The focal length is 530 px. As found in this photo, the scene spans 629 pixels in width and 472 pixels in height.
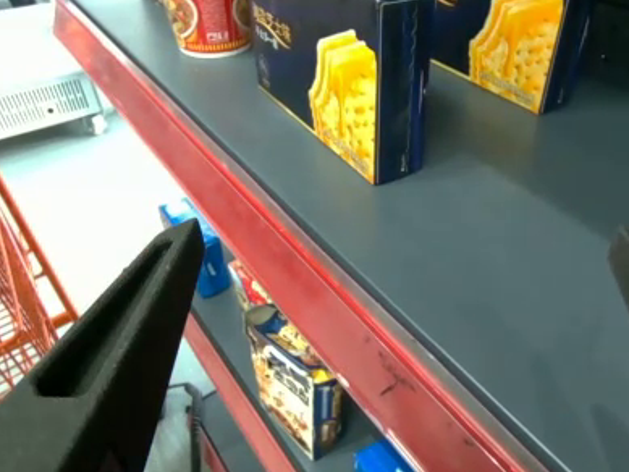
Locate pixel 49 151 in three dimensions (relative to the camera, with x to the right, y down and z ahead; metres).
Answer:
(-0.822, -0.264, 1.769)

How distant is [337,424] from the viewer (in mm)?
557

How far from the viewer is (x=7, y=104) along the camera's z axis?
1.679m

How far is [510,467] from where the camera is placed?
0.201 m

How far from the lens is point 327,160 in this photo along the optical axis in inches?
14.05

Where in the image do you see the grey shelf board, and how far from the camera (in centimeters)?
(587, 256), 27.2 centimeters

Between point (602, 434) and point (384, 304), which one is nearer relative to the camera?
point (602, 434)

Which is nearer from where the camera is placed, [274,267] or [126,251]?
[274,267]

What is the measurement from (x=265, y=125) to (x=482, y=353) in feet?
0.778

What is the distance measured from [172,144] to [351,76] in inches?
6.78

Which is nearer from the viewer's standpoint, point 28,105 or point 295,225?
point 295,225

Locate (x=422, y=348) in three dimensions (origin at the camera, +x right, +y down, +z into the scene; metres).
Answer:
(0.051, 0.053, 0.243)

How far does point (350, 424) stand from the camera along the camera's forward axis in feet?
1.895

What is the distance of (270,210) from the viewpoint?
330mm

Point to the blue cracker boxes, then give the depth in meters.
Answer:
(343, 62), 0.323 meters

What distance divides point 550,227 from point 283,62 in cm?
21.9

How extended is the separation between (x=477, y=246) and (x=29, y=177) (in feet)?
5.567

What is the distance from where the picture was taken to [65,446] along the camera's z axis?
2.78 inches

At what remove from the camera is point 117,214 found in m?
1.519
